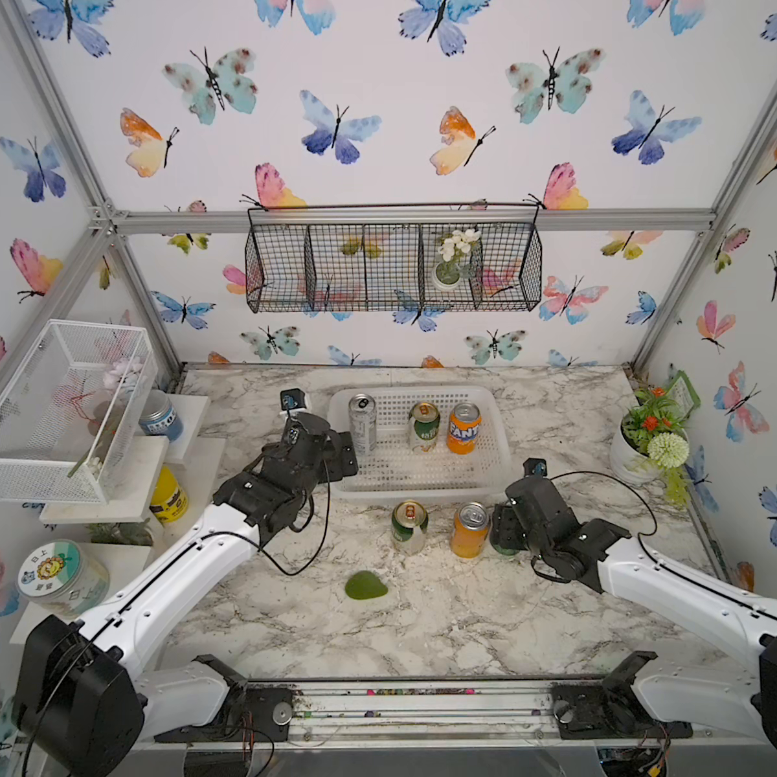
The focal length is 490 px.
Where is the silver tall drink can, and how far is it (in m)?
(362, 407), 0.959 m
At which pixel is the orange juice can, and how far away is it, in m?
(471, 525), 0.844 m
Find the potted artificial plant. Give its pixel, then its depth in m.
(651, 438), 0.910 m
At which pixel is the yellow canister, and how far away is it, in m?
(169, 500), 0.889 m
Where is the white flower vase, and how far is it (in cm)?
(457, 243), 90.0 cm
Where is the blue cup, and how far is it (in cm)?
(158, 415), 83.4 cm
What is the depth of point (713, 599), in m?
0.486
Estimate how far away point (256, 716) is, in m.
0.745
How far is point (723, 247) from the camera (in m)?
0.968
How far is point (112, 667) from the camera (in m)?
0.396
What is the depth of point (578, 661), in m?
0.808
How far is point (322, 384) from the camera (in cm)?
120.3
